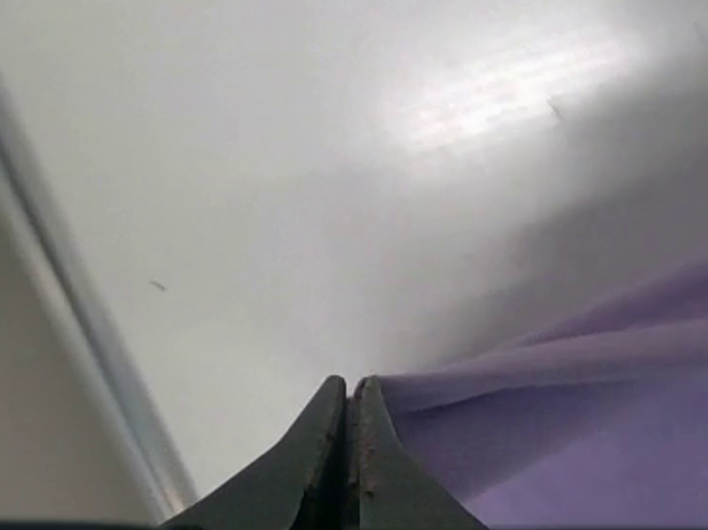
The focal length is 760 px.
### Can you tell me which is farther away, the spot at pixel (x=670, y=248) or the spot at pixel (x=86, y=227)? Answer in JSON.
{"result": "spot at pixel (x=86, y=227)"}

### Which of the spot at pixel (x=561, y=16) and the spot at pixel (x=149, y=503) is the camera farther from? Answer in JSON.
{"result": "spot at pixel (x=149, y=503)"}

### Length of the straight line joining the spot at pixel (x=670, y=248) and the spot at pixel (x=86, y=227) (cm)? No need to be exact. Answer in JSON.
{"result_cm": 20}

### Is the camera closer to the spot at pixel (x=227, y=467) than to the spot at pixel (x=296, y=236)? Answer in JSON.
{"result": false}

